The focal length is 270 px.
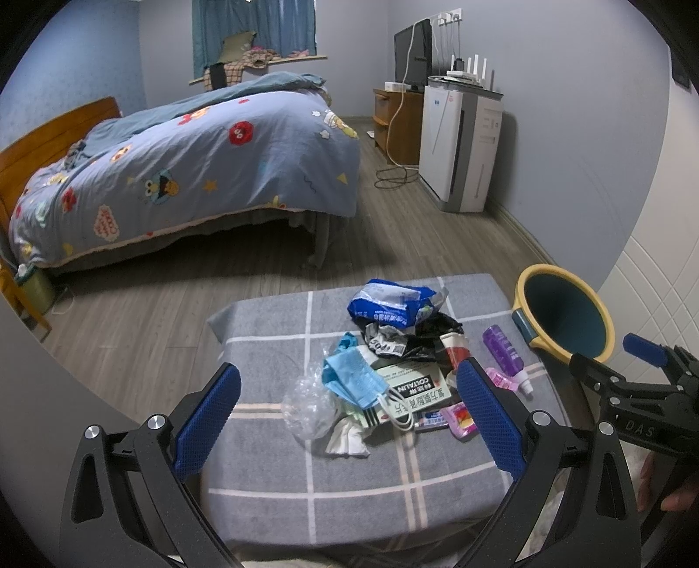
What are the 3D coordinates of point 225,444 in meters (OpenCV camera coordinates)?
(-0.168, 0.209, 0.290)

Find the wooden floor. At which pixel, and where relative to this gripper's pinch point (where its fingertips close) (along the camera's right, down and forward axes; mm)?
(393, 175), offset (259, -703, 1345)

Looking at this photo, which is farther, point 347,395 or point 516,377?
point 516,377

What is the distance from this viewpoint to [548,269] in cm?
47.7

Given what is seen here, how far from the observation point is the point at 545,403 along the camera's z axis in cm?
30.4

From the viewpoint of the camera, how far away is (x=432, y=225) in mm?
1071

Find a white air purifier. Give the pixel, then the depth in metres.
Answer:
[459,149], 0.939 metres

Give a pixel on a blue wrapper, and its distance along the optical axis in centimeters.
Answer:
(389,302), 38.3 centimeters

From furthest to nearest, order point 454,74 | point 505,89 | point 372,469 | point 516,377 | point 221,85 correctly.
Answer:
1. point 221,85
2. point 454,74
3. point 505,89
4. point 516,377
5. point 372,469

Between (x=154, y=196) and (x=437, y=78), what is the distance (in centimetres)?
124.0

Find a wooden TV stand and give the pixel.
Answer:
(393, 127)

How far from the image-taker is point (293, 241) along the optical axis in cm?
99.7

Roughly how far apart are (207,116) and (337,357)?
851 mm

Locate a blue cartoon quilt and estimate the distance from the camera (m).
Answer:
(197, 166), 0.663 m

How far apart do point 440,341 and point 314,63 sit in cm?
326.9

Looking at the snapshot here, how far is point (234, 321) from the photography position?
43.6 centimetres

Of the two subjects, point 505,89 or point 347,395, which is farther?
point 505,89

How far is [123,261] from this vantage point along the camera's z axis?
954 mm

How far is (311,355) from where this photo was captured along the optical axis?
0.397m

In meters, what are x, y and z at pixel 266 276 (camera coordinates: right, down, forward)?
(-0.276, -0.039, 0.861)

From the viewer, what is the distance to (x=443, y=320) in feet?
1.288

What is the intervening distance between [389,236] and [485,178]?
0.555 meters

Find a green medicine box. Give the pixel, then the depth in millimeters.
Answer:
[413, 389], 321 millimeters
